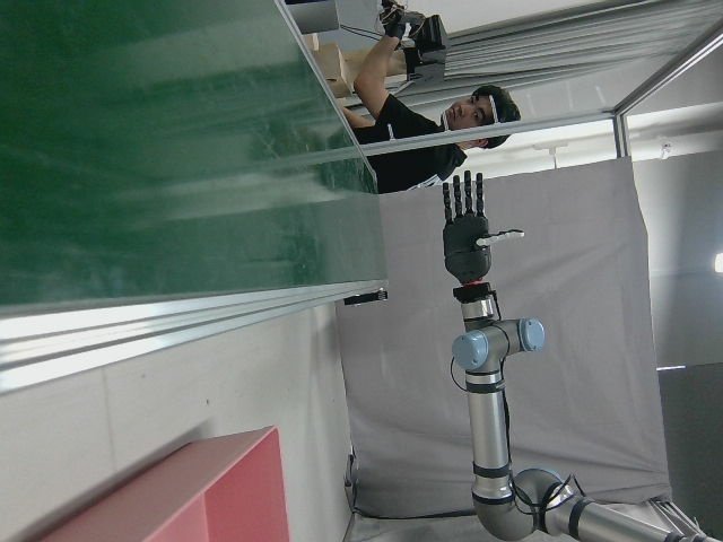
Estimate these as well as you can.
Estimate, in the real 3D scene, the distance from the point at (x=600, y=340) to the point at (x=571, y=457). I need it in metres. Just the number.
0.356

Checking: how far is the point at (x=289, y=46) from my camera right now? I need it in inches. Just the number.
19.6

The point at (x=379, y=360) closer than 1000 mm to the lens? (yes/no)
No

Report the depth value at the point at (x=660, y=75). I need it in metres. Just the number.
1.280

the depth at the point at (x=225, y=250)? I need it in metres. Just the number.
0.274

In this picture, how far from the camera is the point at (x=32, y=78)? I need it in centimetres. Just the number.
14.5

